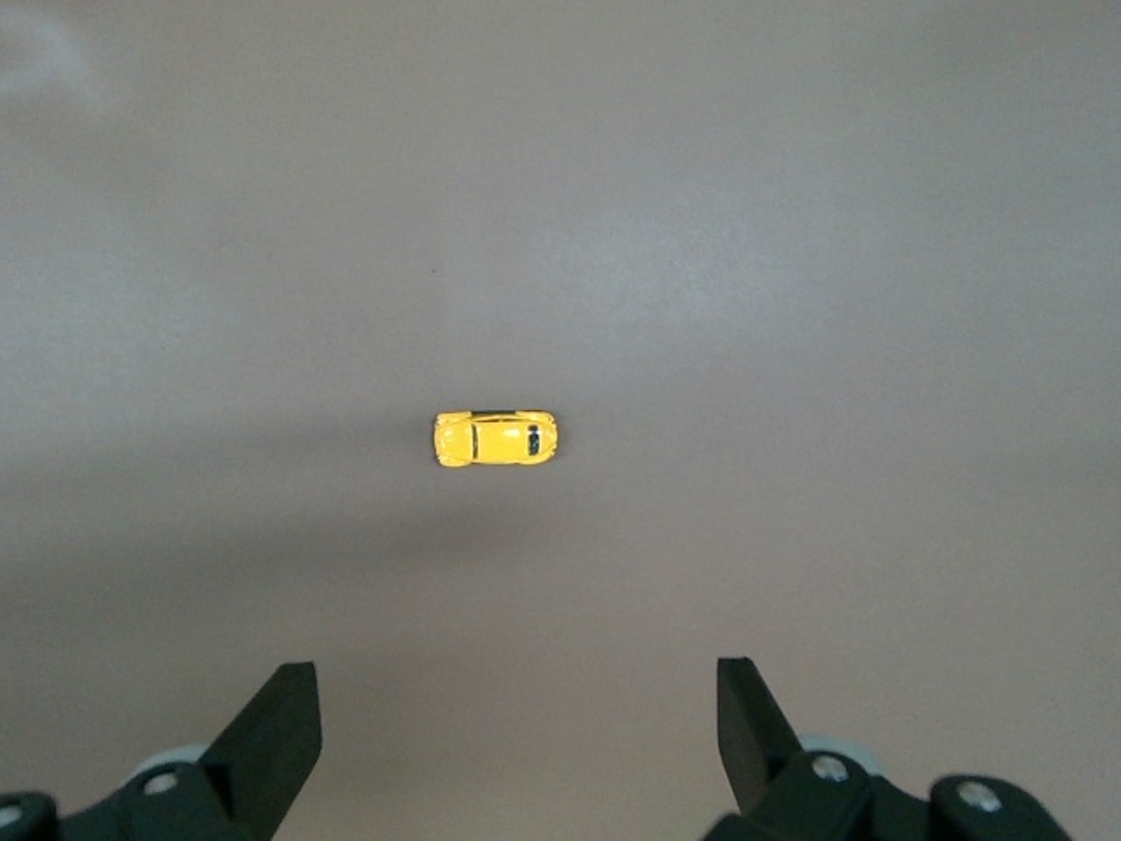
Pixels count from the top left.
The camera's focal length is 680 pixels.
- the yellow beetle car overall length: 102 millimeters.
